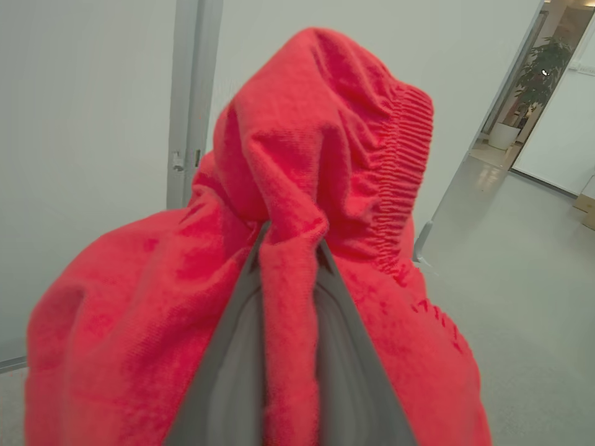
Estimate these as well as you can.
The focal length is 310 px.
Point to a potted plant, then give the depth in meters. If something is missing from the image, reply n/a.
[540, 81], 3.808 m

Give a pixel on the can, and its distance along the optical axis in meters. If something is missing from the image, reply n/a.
n/a

